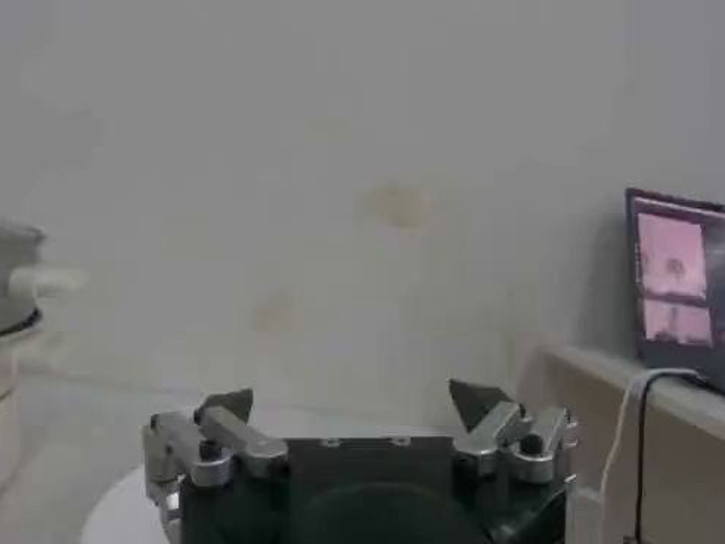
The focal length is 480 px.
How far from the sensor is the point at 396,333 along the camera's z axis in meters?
0.734

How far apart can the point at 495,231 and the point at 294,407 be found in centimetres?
40.2

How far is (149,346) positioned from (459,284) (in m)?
0.469

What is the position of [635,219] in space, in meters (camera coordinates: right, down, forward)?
(0.399, -0.076, 0.728)

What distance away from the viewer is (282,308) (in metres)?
0.703

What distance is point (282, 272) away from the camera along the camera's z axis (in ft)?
2.291

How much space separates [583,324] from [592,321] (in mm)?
16

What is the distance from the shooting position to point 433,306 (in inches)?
29.16

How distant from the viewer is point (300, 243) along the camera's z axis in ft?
2.294

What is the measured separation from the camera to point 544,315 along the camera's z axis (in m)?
0.774

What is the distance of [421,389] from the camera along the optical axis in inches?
29.49

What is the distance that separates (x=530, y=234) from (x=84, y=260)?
2.162 feet

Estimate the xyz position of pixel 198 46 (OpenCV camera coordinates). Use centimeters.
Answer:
(-22.7, -31.1, 65.4)

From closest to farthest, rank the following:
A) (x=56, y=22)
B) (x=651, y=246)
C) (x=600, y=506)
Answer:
1. (x=600, y=506)
2. (x=56, y=22)
3. (x=651, y=246)

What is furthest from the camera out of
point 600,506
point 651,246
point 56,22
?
point 651,246

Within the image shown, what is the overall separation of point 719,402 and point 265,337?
0.549m

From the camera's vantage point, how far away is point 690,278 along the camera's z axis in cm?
72.7

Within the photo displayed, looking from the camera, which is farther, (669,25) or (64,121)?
(669,25)

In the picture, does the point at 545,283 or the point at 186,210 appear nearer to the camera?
the point at 186,210

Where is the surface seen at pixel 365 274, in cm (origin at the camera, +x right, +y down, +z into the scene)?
(0.3, 0.4, 71.9)

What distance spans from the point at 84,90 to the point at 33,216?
18.8 cm

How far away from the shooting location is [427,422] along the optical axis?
755 millimetres

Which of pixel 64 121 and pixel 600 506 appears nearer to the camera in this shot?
pixel 600 506
